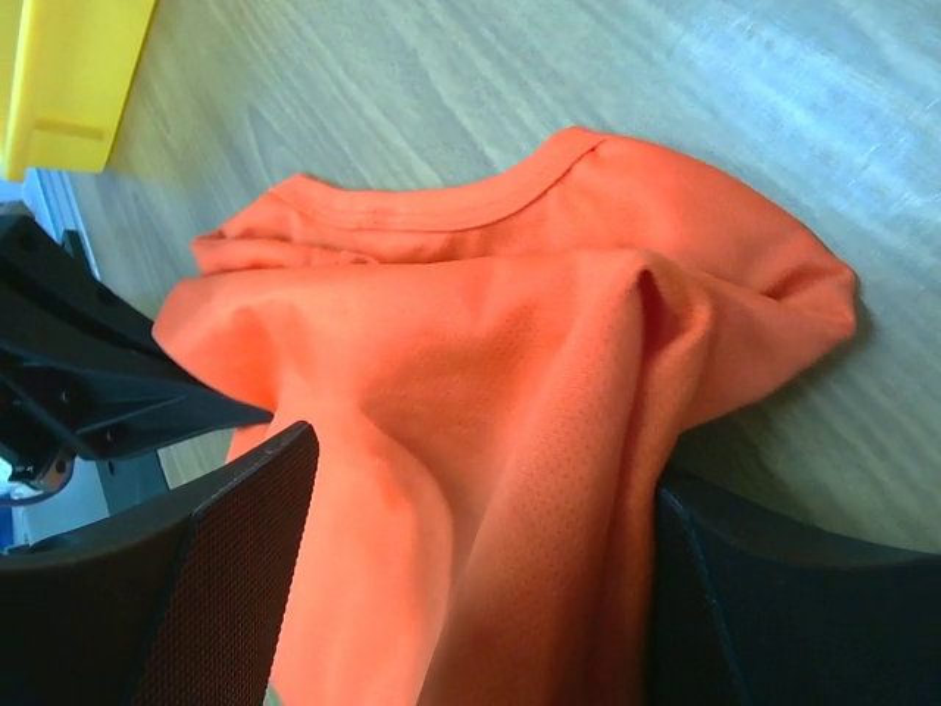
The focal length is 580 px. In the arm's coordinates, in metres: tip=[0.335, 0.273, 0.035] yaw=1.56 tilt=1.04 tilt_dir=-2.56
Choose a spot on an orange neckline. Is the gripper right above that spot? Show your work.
Orange neckline: pixel (481, 202)
Going straight down, the gripper lands at: (465, 429)
Error right in the image ≈ -0.008 m (as if seen from straight overhead; perspective puts the point's pixel right of the landing spot)
Error up in the image ≈ 0.062 m
Image right, in the arm's axes = (cos(yaw), sin(yaw)) = (cos(1.56), sin(1.56)) = (0.011, 1.000)
Image up, in the arm's axes = (-sin(yaw), cos(yaw)) = (-1.000, 0.011)
Move = error right * image right + error up * image up = -0.008 * (0.011, 1.000) + 0.062 * (-1.000, 0.011) = (-0.062, -0.007) m
New position = tip + move = (0.335, 0.273) + (-0.062, -0.007) = (0.273, 0.266) m
Length of the move = sqrt((-0.062)^2 + (-0.007)^2) = 0.062 m
Lined up (within 0.02 m)? 0.062 >= 0.02, so no
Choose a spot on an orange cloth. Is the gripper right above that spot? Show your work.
Orange cloth: pixel (497, 349)
Going straight down, the gripper lands at: (465, 429)
Error right in the image ≈ 0.015 m
Error up in the image ≈ 0.021 m
Image right, in the arm's axes = (cos(yaw), sin(yaw)) = (cos(1.56), sin(1.56)) = (0.011, 1.000)
Image up, in the arm's axes = (-sin(yaw), cos(yaw)) = (-1.000, 0.011)
Move = error right * image right + error up * image up = 0.015 * (0.011, 1.000) + 0.021 * (-1.000, 0.011) = (-0.021, 0.015) m
New position = tip + move = (0.335, 0.273) + (-0.021, 0.015) = (0.314, 0.288) m
Length of the move = sqrt((-0.021)^2 + 0.015^2) = 0.026 m
Lined up (within 0.02 m)? 0.026 >= 0.02, so no
